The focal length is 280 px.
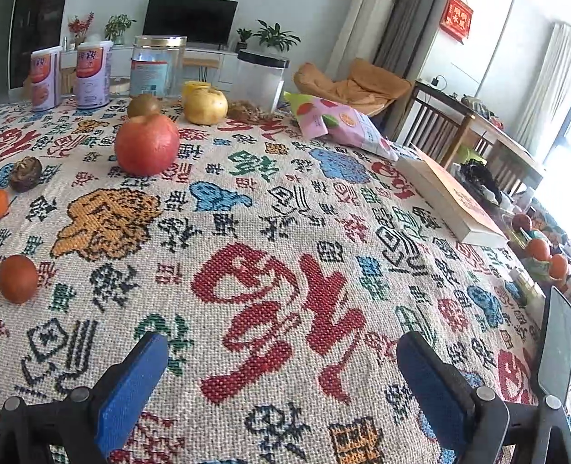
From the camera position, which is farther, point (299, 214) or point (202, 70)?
point (202, 70)

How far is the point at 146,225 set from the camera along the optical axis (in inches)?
7.81

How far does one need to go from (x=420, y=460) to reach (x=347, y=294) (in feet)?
0.441

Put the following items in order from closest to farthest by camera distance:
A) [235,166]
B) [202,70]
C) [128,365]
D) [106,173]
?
[128,365] < [106,173] < [235,166] < [202,70]

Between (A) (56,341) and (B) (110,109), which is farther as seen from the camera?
(B) (110,109)

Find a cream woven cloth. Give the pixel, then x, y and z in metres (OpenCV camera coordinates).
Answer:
(276,223), at (-0.007, -0.007, 0.233)

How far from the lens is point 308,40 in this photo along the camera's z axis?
2.340m

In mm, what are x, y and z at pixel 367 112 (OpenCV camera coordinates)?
(539, -795, 1692)

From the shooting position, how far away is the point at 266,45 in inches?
90.39

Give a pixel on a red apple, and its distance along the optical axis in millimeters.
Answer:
(146, 144), 224 millimeters

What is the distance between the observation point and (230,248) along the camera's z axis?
0.690 ft

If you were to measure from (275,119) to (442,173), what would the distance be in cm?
31.5

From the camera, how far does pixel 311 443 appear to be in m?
0.117

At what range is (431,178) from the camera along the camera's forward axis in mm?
405

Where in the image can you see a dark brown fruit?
(25,174)

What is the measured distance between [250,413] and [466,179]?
81.9 centimetres

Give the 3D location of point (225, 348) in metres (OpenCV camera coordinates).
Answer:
(-0.034, 0.067, 0.149)

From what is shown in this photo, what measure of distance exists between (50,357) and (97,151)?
0.815ft

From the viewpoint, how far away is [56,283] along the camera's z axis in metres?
0.139

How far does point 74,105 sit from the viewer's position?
0.369m

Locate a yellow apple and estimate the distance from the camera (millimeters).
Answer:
(205,105), 357 millimeters
